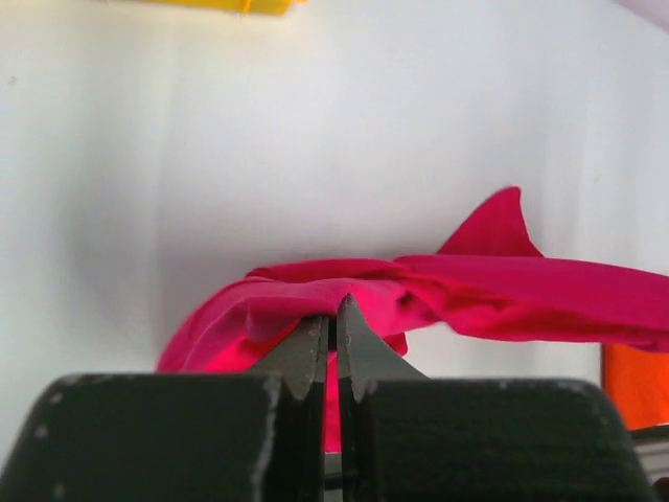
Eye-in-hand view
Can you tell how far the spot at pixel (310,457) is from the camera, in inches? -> 2.4
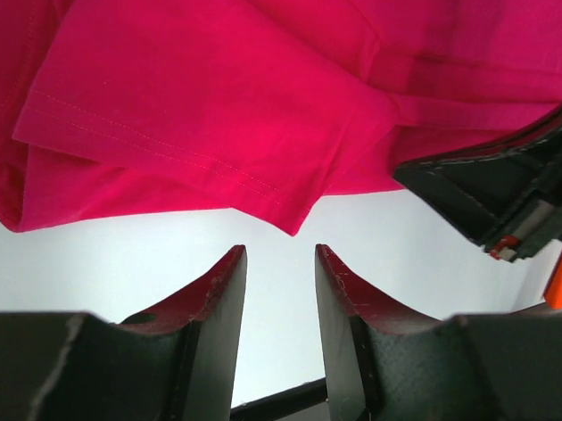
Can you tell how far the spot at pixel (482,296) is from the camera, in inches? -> 18.6
